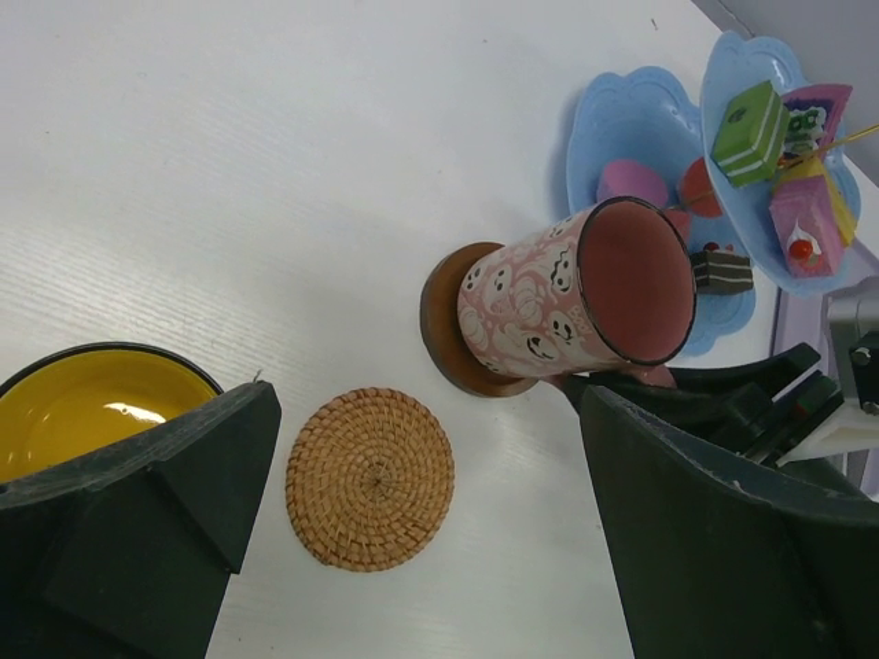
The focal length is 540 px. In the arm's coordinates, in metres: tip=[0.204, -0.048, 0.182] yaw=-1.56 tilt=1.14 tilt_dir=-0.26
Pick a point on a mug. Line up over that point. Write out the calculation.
Mug: pixel (566, 294)
Spot straight below the gripper: (282, 410)
Offset right in the picture ≈ 0.103 m
Offset up in the picture ≈ 0.054 m
Picture right, in the arm's axes = (cos(yaw), sin(yaw)) = (cos(-1.56), sin(-1.56)) = (0.011, -1.000)
Picture up, in the arm's axes = (-sin(yaw), cos(yaw)) = (1.000, 0.011)
Move = offset right * picture right + offset up * picture up = 0.103 * (0.011, -1.000) + 0.054 * (1.000, 0.011) = (0.055, -0.102) m
Target = tip + move = (0.204, -0.048) + (0.055, -0.102) = (0.259, -0.150) m
Distance to move = sqrt(0.055^2 + (-0.102)^2) = 0.116 m
Lined up already (within 0.02 m)? 0.116 >= 0.02, so no
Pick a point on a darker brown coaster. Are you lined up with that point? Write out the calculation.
Darker brown coaster: pixel (453, 357)
Spot straight below the gripper: (282, 410)
Offset right in the picture ≈ 0.105 m
Offset up in the picture ≈ 0.037 m
Picture right, in the arm's axes = (cos(yaw), sin(yaw)) = (cos(-1.56), sin(-1.56)) = (0.011, -1.000)
Picture up, in the arm's axes = (-sin(yaw), cos(yaw)) = (1.000, 0.011)
Move = offset right * picture right + offset up * picture up = 0.105 * (0.011, -1.000) + 0.037 * (1.000, 0.011) = (0.038, -0.105) m
Target = tip + move = (0.204, -0.048) + (0.038, -0.105) = (0.242, -0.153) m
Distance to move = sqrt(0.038^2 + (-0.105)^2) = 0.112 m
Lined up (within 0.02 m)? 0.112 >= 0.02, so no
